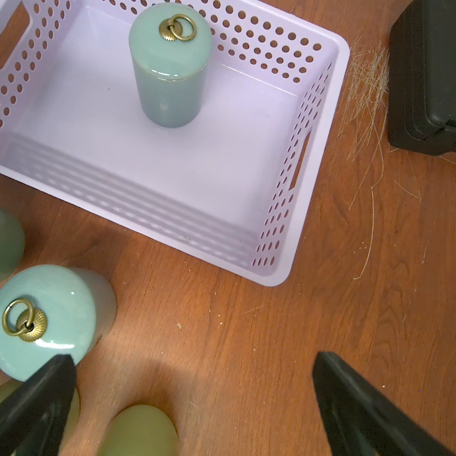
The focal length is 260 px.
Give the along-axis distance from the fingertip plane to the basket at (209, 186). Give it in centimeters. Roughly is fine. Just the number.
23
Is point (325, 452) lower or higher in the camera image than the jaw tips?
lower
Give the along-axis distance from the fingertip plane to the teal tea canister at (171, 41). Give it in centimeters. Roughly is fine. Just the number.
21
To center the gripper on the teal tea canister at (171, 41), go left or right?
left
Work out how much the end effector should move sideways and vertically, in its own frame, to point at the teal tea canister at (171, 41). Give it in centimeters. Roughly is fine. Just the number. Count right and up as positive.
(-3, 12)
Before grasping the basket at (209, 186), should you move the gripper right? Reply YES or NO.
YES
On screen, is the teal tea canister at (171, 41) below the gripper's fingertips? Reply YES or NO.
NO
